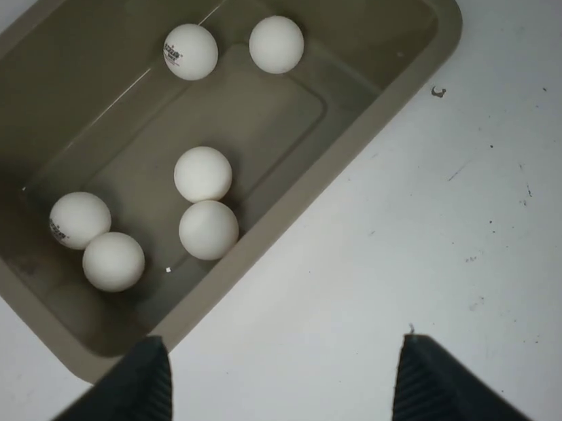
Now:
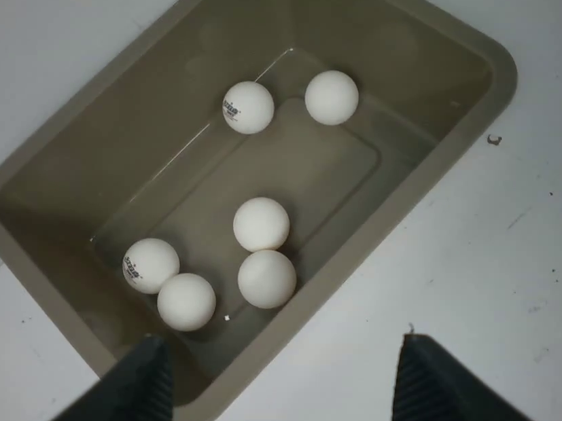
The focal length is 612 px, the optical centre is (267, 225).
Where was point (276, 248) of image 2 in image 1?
[219, 199]
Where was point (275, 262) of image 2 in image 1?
[217, 213]
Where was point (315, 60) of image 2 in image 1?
[261, 4]
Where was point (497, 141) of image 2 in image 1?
[441, 93]
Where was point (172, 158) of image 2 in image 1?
[110, 104]
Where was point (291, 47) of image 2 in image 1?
out of view
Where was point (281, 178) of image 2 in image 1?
[224, 128]
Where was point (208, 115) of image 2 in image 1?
[148, 59]
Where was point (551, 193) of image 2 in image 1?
[491, 146]
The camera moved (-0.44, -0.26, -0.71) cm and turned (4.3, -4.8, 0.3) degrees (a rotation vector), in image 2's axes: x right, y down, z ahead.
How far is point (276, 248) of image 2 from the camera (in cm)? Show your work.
Match in image 1: (219, 199)
Lens distortion: small
Corrected for the turn = (219, 199) rotated by (-4.3, 4.8, -0.3) degrees = (270, 245)
Disparity in x = 270 - 276 = -6 px, too small to triangulate
Depth by eye ≈ 43.4 cm
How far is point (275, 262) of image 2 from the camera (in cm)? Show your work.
Match in image 1: (217, 213)
Lens distortion: small
Corrected for the turn = (217, 213) rotated by (-4.3, 4.8, -0.3) degrees = (268, 259)
Disparity in x = 268 - 275 = -7 px, too small to triangulate
Depth by eye ≈ 40.8 cm
